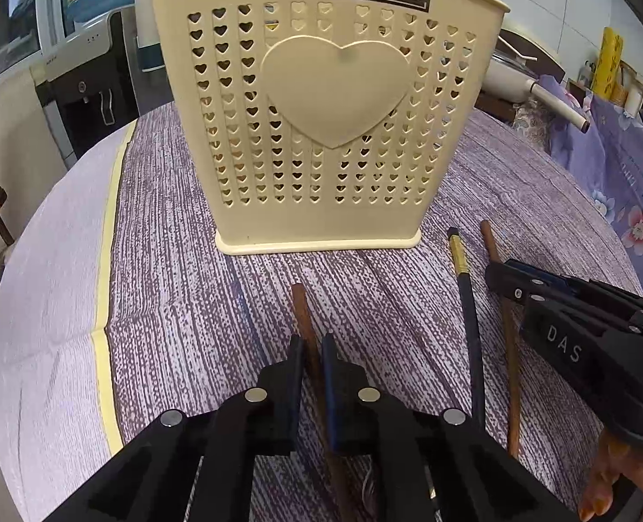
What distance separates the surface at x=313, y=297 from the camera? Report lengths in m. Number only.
0.146
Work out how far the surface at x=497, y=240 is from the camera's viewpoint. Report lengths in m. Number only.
0.186
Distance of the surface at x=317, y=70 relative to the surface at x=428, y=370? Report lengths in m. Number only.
0.141
